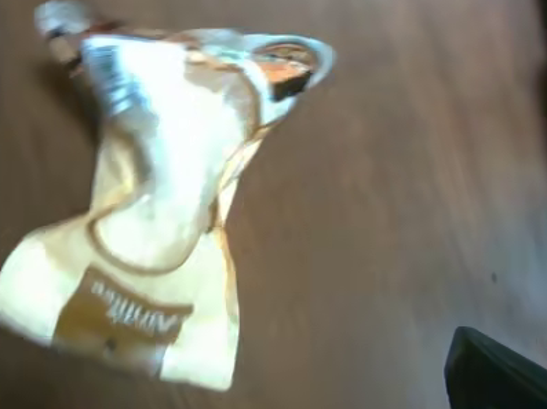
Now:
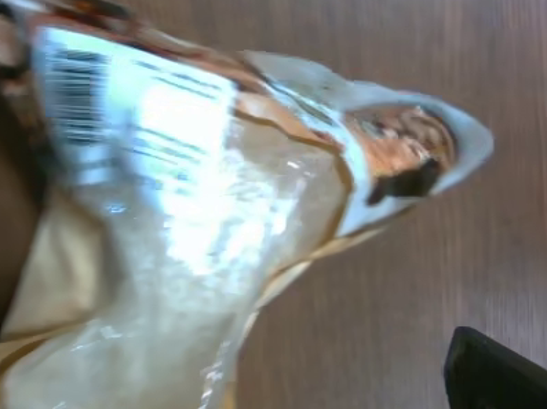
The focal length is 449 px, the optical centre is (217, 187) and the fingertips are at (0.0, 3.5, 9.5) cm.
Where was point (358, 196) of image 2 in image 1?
[265, 96]
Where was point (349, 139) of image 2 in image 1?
[249, 65]
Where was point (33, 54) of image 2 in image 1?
[83, 52]
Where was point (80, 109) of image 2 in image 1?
[109, 73]
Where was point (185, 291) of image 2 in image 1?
[183, 169]
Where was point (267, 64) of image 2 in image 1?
[201, 34]
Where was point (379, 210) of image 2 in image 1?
[284, 104]
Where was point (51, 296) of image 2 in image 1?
[111, 190]
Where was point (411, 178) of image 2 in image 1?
[297, 82]
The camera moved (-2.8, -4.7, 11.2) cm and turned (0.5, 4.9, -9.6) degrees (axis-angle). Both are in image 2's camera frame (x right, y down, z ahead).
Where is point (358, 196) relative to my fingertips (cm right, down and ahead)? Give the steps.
Match in image 1: (265, 96)
Lens distortion: small
Corrected for the turn = (265, 96) rotated by (-0.5, -4.9, 9.6) degrees = (241, 107)
Shift in x = 241 − 358 = -117 px
Pixels from centre = 241 − 217 = 24 px
Depth = (focal length × move right − pixels from centre × move ahead) / shift = (449 × (-2.8) − 24 × 11.2) / (-117) = (-1257.2 − 268.8) / (-117) = -1526 / (-117) = 13.0 cm
Right of the camera = (x − centre x) × depth / focal length = (358 − 217) × 13.0 / 449 = 4.1 cm
Down from the camera = (y − centre y) × depth / focal length = (196 − 187) × 13.0 / 449 = 0.3 cm
Offset = (right, down, depth) − fingertips = (4.1, 0.3, 13.0) − (0.0, 3.5, 9.5) = (4.1, -3.2, 3.5) cm
Between the fingers? no
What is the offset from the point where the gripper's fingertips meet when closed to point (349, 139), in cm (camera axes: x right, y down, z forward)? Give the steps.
Match in image 1: (249, 65)
Lens distortion: small
Corrected for the turn = (249, 65) rotated by (-0.5, -4.9, 9.6) degrees = (230, 73)
Shift in x = 230 − 349 = -119 px
Pixels from centre = 230 − 217 = 13 px
Depth = (focal length × move right − pixels from centre × move ahead) / shift = (449 × (-2.8) − 13 × 11.2) / (-119) = (-1257.2 − 145.6) / (-119) = -1402.8 / (-119) = 11.8 cm
Right of the camera = (x − centre x) × depth / focal length = (349 − 217) × 11.8 / 449 = 3.5 cm
Down from the camera = (y − centre y) × depth / focal length = (139 − 187) × 11.8 / 449 = -1.3 cm
Offset = (right, down, depth) − fingertips = (3.5, -1.3, 11.8) − (0.0, 3.5, 9.5) = (3.5, -4.8, 2.3) cm
Between the fingers? no
